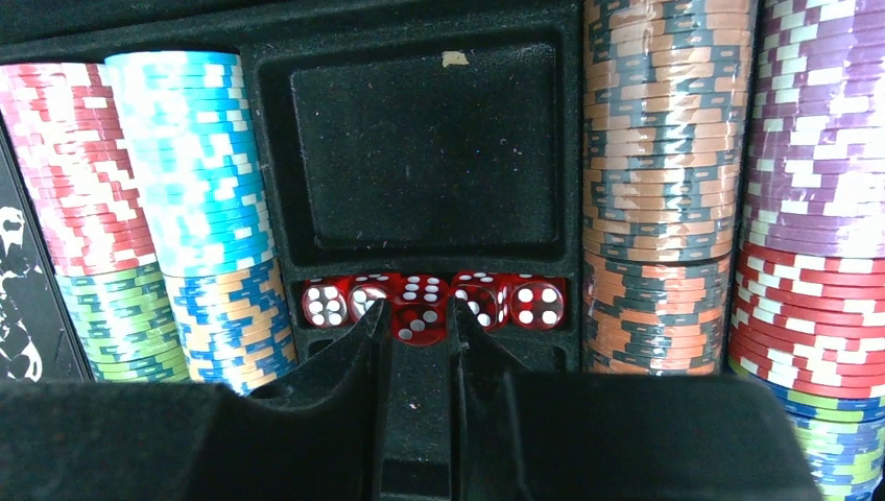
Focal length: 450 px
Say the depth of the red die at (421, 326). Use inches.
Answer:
Around 6.0 in
